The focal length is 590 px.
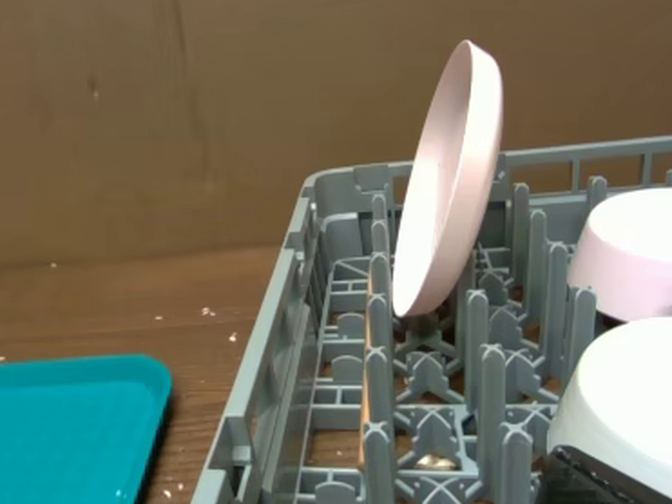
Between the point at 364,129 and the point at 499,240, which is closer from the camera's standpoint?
the point at 499,240

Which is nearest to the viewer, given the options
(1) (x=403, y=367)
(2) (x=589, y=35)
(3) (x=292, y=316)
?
(3) (x=292, y=316)

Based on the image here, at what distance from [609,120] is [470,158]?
34.5 centimetres

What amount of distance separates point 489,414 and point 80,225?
0.521 metres

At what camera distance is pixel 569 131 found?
601 mm

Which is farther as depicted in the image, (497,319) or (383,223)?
(383,223)

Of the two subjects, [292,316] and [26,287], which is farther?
[26,287]

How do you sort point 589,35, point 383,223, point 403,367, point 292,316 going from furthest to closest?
point 589,35 → point 383,223 → point 403,367 → point 292,316

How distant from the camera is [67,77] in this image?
1.863 ft

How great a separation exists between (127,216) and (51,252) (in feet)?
0.371

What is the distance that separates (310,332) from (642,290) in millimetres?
197

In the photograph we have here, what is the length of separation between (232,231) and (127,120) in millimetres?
162

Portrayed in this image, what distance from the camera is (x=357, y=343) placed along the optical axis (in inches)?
17.12

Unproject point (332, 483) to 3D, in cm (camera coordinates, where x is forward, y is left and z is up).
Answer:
(29.4, 0.2, -11.6)

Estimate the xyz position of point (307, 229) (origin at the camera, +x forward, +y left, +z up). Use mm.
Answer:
(439, 23, 17)

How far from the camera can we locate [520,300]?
1.589ft

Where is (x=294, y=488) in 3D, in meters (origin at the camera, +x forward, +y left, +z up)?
(0.300, 0.022, -0.122)

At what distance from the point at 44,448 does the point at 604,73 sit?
1.866 feet

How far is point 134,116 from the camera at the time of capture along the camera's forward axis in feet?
1.924

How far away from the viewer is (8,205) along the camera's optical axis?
0.633 meters

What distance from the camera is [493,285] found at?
1.529ft

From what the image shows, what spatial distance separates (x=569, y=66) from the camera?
0.574 meters

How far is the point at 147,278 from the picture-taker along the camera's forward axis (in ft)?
1.983
